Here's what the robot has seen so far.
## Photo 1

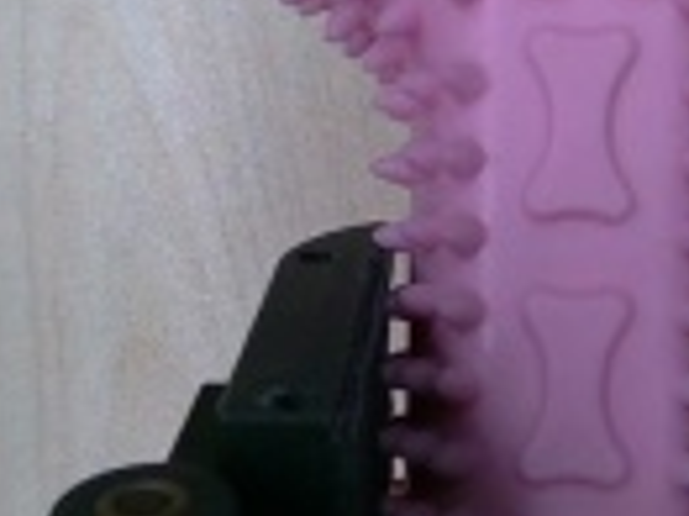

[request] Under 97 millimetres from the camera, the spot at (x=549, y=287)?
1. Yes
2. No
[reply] 1.
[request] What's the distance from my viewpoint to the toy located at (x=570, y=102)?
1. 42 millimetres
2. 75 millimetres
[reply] 2.
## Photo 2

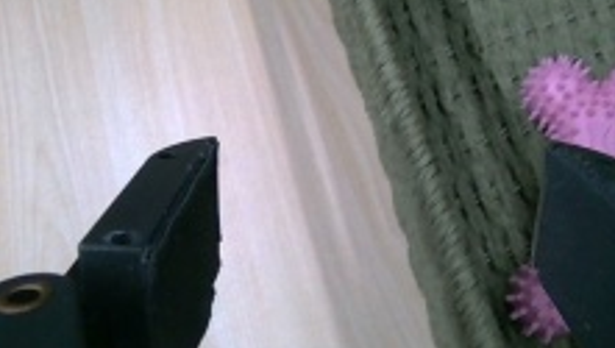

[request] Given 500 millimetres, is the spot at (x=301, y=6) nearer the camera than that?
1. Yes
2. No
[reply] 1.
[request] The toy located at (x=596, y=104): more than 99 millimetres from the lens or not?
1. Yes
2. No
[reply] 1.
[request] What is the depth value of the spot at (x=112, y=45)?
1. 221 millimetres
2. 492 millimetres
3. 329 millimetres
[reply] 3.
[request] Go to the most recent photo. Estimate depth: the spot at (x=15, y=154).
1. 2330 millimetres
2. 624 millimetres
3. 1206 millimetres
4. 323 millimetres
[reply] 4.
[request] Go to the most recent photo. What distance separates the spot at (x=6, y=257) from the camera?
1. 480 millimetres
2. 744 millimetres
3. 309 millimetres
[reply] 3.
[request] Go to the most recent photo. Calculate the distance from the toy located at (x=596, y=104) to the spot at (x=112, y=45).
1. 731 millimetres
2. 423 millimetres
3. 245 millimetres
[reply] 3.
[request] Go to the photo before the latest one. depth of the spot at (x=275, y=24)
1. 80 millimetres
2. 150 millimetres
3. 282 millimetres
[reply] 2.
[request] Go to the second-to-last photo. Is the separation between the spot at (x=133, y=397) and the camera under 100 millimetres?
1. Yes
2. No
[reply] 2.
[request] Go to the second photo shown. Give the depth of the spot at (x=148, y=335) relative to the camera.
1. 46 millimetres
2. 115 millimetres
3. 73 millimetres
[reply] 3.
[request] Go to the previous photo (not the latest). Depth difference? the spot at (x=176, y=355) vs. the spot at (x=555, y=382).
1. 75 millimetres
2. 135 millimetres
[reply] 1.
